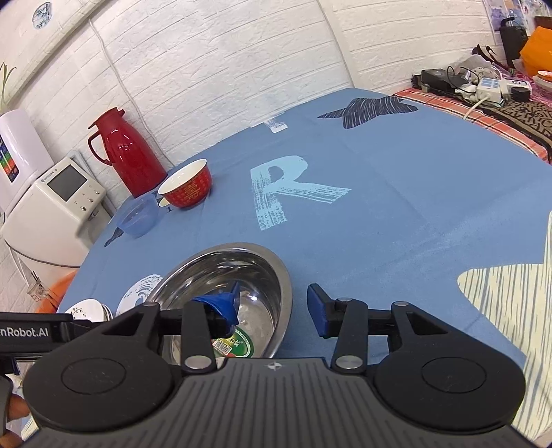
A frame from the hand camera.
what depth is the surface at x=208, y=93 at
Answer in millimeters. Roughly is fine. Return JSON.
Answer: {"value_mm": 721}
Of the two, the surface at x=247, y=89 and the surface at x=196, y=406, which one is farther back? Return JSON.
Answer: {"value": "surface at x=247, y=89"}
What's the depth of the surface at x=149, y=287 in this frame in millimeters? Roughly is fine. Return JSON.
Answer: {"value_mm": 315}
farther from camera: the surface at x=194, y=337 or the surface at x=176, y=153? Return JSON.
Answer: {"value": "surface at x=176, y=153"}
In this picture, how far from the camera is the surface at x=131, y=56 in millimeters? Roughly is fine. Return JSON.
Answer: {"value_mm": 600}
Roughly how far is the surface at x=176, y=153 from the surface at x=196, y=406 in the actual scene in millimeters? Roughly is fine. Return JSON.
Answer: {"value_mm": 883}
